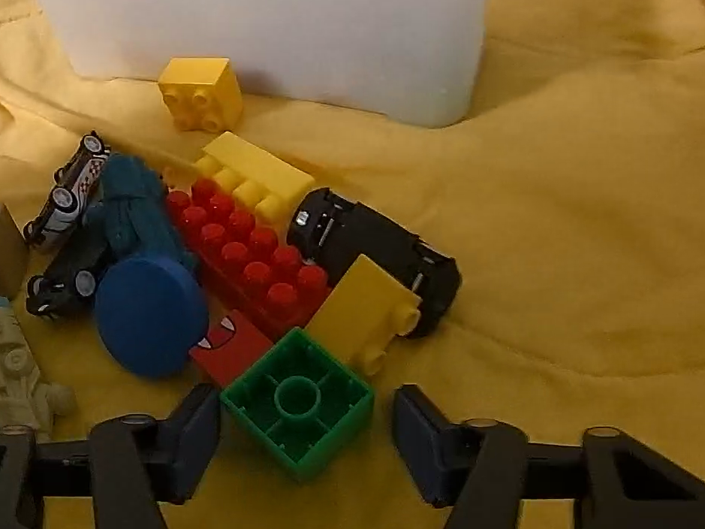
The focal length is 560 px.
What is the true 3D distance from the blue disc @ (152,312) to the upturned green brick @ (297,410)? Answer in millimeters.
54 millimeters
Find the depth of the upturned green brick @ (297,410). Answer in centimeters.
16 centimeters
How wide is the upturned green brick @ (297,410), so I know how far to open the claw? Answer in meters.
0.03 meters
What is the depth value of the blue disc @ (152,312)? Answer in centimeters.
17 centimeters
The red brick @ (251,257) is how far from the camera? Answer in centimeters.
19 centimeters
